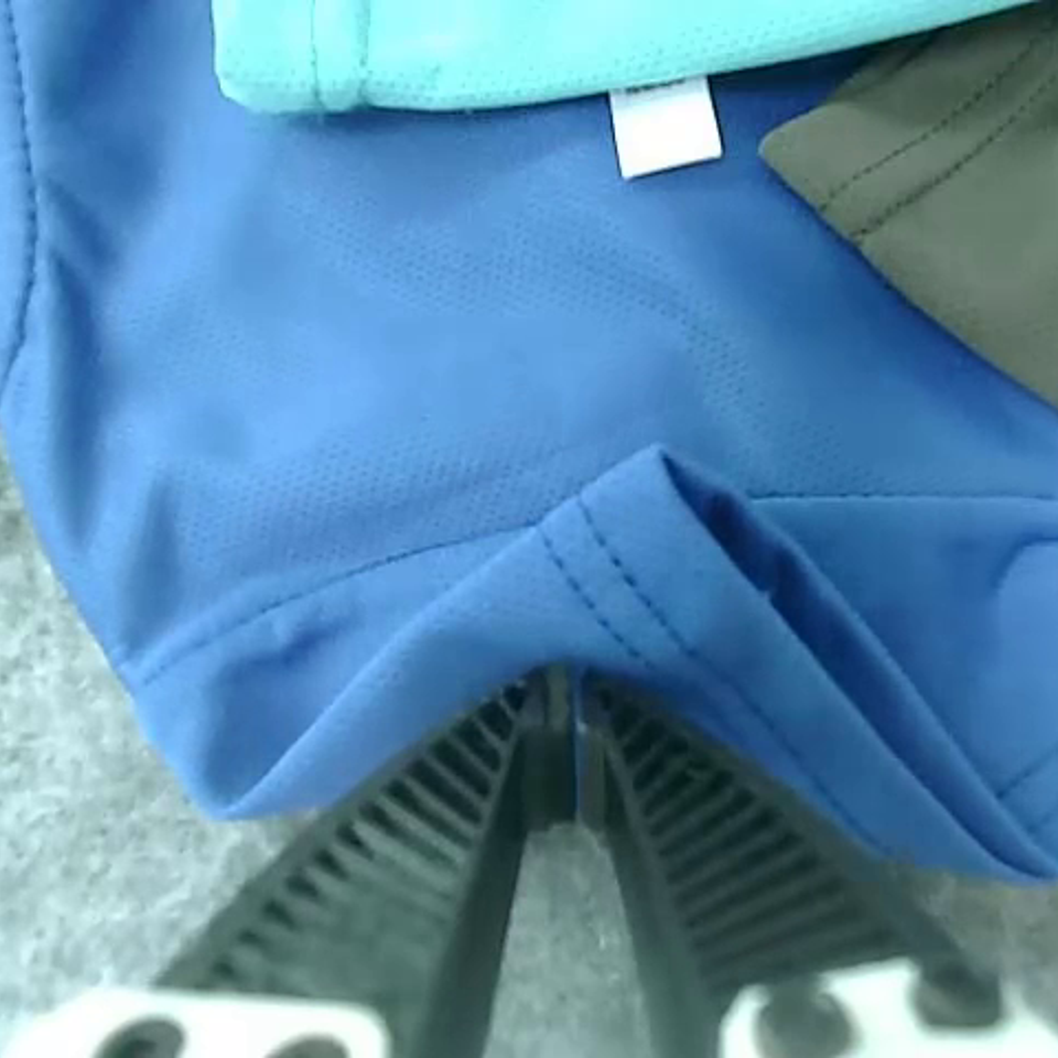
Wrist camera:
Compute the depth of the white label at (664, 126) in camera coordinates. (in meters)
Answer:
0.138 m.
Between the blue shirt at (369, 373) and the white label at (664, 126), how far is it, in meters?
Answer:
0.053 m.
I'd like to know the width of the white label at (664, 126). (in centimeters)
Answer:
1.4 cm.
